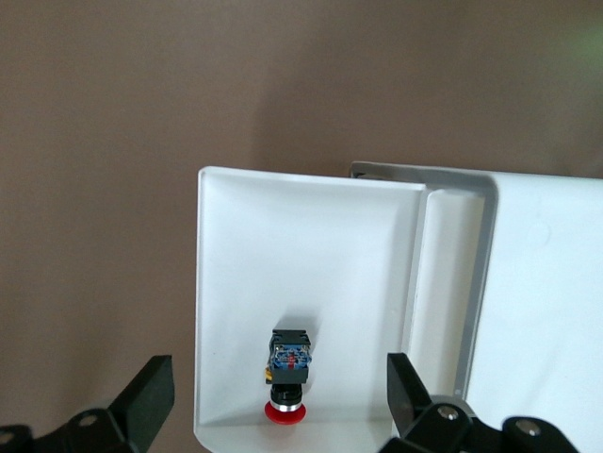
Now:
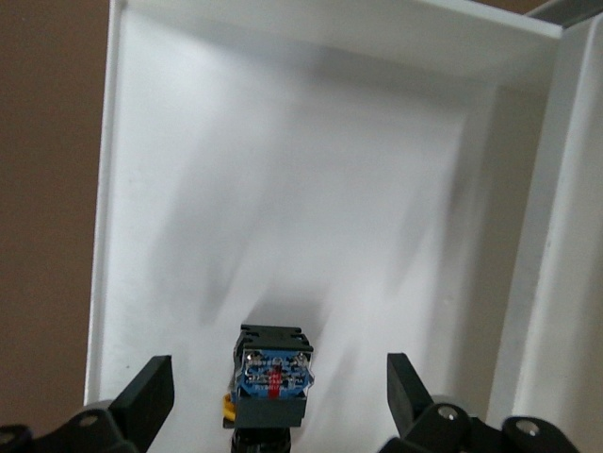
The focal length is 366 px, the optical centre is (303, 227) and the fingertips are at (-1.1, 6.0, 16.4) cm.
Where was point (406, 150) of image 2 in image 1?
[361, 231]
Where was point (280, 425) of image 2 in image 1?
[295, 382]
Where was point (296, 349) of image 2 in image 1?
[301, 344]
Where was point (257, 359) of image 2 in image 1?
[281, 349]
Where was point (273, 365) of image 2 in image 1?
[290, 352]
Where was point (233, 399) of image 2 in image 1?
[270, 369]
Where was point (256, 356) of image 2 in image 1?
[281, 347]
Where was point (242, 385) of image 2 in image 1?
[274, 362]
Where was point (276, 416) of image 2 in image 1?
[293, 378]
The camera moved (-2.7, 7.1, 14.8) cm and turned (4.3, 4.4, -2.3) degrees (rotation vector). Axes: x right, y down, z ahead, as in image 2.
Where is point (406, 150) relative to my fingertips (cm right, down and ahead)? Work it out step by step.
In image 1: (361, 231)
Lens distortion: small
Corrected for the turn = (361, 231) rotated by (-4.3, -4.4, 2.3) degrees = (332, 260)
Disparity in y = 260 − 150 = 110 px
Pixels from centre = 260 − 227 = 33 px
Depth = (focal length × move down − pixels from centre × move ahead) / disparity = (366 × 7.1 − 33 × 14.8) / 110 = (2598.6 − 488.4) / 110 = 2110.2 / 110 = 19.2 cm
Right of the camera = (x − centre x) × depth / focal length = (406 − 303) × 19.2 / 366 = 5.4 cm
Down from the camera = (y − centre y) × depth / focal length = (150 − 227) × 19.2 / 366 = -4.0 cm
Offset = (right, down, depth) − fingertips = (5.4, -4.0, 19.2) − (-1.1, 6.0, 16.4) = (6.5, -10.0, 2.8) cm
Between the fingers? no
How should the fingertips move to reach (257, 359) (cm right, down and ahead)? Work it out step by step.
In image 1: (281, 349)
Lens distortion: small
Corrected for the turn = (281, 349) rotated by (-4.3, -4.4, 2.3) degrees = (246, 380)
Disparity in y = 380 − 359 = 21 px
Pixels from centre = 380 − 227 = 153 px
Depth = (focal length × move down − pixels from centre × move ahead) / disparity = (366 × 7.1 − 153 × 14.8) / 21 = (2598.6 − 2264.4) / 21 = 334.2 / 21 = 15.9 cm
Right of the camera = (x − centre x) × depth / focal length = (257 − 303) × 15.9 / 366 = -2.0 cm
Down from the camera = (y − centre y) × depth / focal length = (359 − 227) × 15.9 / 366 = 5.7 cm
Offset = (right, down, depth) − fingertips = (-2.0, 5.7, 15.9) − (-1.1, 6.0, 16.4) = (-0.9, -0.3, -0.5) cm
Between the fingers? yes
